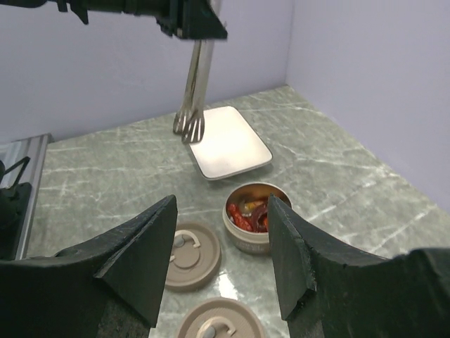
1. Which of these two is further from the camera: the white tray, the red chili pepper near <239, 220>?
The white tray.
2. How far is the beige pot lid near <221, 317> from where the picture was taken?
13.7 in.
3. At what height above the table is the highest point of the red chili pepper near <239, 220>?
1.7 in.
